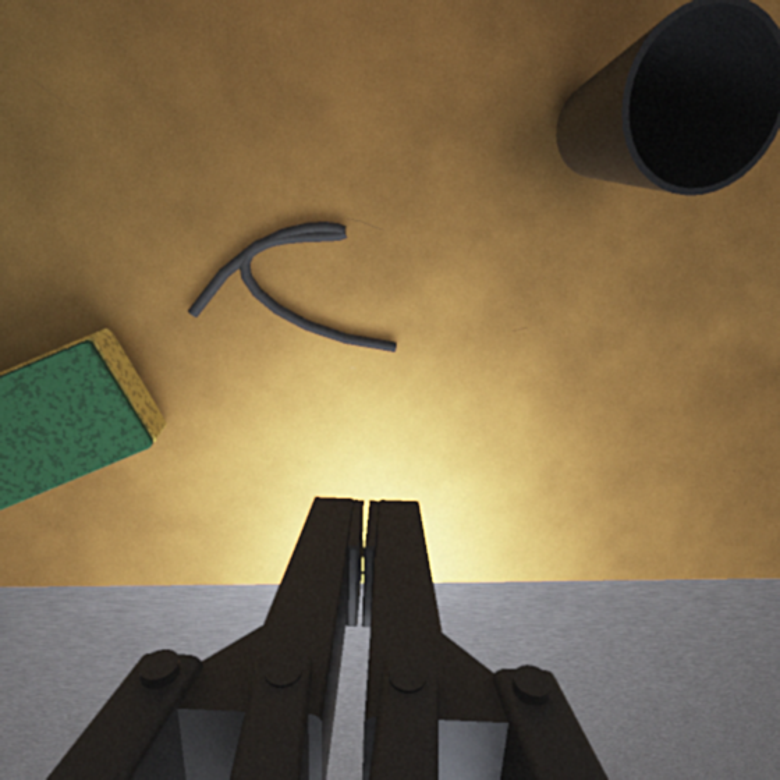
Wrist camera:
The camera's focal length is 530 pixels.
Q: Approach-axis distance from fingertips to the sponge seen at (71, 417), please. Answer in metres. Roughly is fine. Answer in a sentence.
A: Counting only the direction the gripper points, the sponge seen at (71, 417) is ahead of the jaw tips by 0.18 m.
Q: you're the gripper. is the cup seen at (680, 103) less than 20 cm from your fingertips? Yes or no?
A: no
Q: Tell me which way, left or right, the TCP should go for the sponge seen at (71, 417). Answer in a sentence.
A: The side of the gripper that the sponge seen at (71, 417) is on is the left.
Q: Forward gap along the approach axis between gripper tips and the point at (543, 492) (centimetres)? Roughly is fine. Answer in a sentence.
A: Depth-wise, along the approach, the point at (543, 492) lies in front of the fingers by 25 cm.
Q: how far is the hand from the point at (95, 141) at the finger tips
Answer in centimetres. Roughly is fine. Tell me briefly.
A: The point at (95, 141) sits 28 cm from the gripper's fingertips.
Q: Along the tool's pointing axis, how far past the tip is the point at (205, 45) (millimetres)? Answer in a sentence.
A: For the fingertips to be even with the point at (205, 45), the arm must advance 222 mm.
